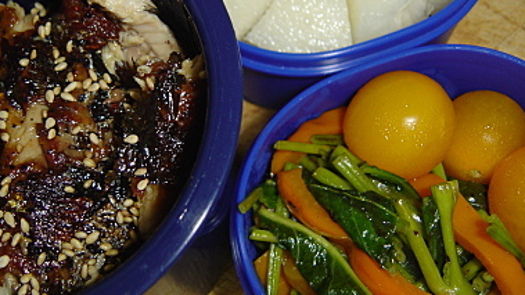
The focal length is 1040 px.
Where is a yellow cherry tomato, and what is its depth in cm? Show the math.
Location: (401, 123)
Edges: (345, 121), (453, 125)
Size in the image = √((453 − 345)² + (125 − 121)²) = 108 px
True size ≈ 2.7 cm
Distance = focal length × true size / size in the image = 1040 × 2.7 / 108 = 26.0 cm
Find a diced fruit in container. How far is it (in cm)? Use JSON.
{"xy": [305, 15], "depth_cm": 28.9}
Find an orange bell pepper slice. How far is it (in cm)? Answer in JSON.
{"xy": [492, 256], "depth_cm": 24.9}
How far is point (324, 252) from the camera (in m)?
0.25
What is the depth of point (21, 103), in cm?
24.8
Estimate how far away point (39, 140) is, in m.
0.24
